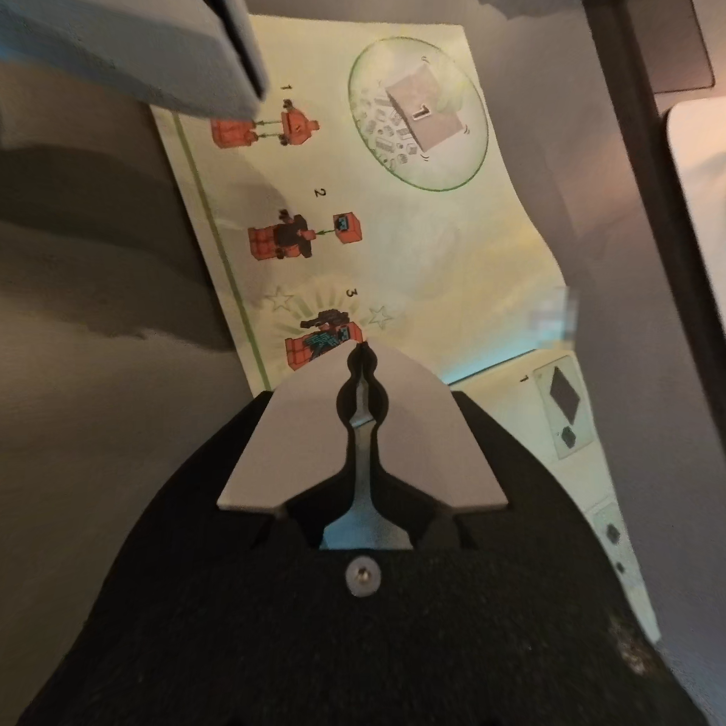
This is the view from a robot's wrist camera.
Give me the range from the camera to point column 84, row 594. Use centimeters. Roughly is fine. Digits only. 11
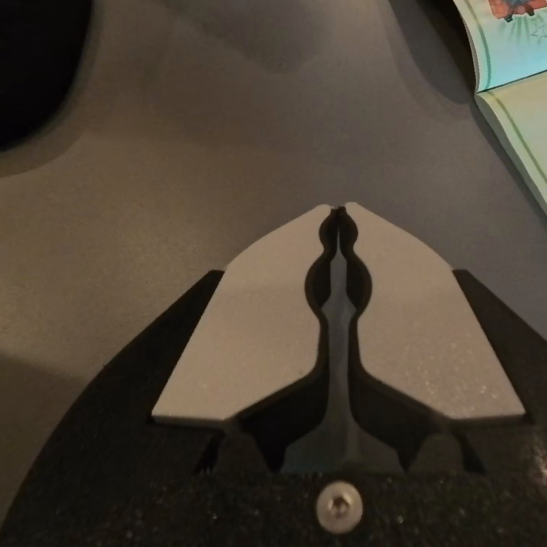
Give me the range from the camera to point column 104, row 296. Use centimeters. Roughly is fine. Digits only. 17
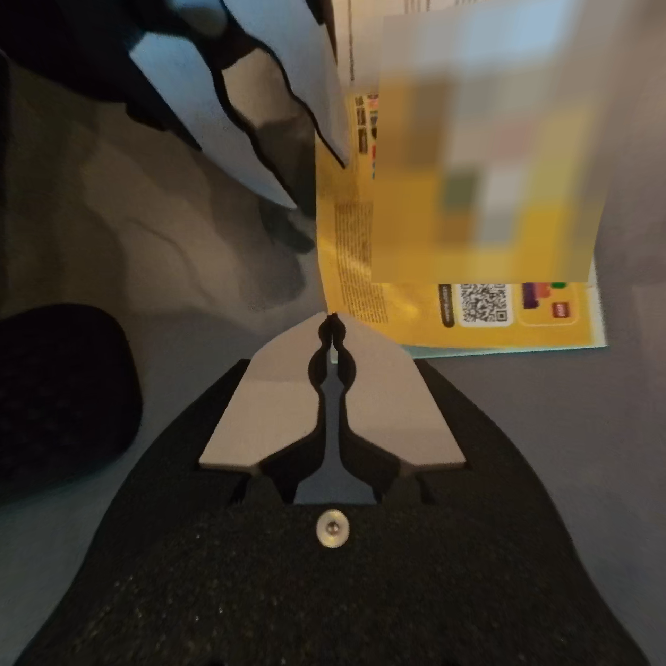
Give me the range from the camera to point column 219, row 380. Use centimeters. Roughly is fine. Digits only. 9
